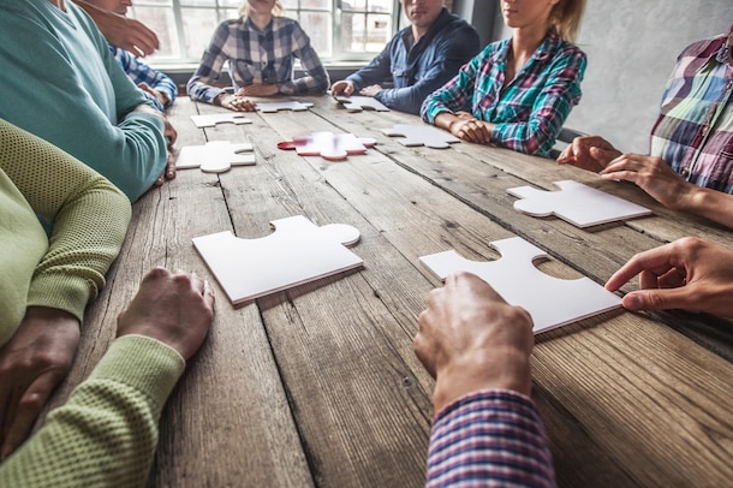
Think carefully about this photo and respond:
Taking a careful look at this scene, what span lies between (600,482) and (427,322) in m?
0.24

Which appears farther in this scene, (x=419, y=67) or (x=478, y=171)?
(x=419, y=67)

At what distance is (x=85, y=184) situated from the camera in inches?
29.7

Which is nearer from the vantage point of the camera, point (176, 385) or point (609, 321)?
point (176, 385)

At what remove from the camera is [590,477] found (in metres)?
0.38

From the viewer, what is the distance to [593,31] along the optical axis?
2.83 m

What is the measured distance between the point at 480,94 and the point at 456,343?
1672mm

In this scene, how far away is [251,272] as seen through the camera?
2.20ft

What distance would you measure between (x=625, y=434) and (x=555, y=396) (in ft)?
0.24

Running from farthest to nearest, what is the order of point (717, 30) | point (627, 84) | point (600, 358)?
point (627, 84) → point (717, 30) → point (600, 358)

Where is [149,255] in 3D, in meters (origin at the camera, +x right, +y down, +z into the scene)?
(-0.40, 0.02, 0.74)

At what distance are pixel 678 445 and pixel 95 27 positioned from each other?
5.72 feet

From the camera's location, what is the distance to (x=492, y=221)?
920mm

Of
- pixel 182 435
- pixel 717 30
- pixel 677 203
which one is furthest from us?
pixel 717 30

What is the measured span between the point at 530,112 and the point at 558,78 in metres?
0.15

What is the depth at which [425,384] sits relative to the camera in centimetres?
48

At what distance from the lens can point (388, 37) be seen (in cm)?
410

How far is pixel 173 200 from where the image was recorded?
979 millimetres

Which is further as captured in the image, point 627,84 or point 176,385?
point 627,84

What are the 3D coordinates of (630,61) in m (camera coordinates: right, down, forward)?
(1.73, -1.19, 2.61)

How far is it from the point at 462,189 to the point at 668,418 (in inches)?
29.9

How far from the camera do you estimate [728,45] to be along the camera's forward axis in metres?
1.22

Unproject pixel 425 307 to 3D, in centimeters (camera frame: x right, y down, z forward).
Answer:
(9, 10, 61)
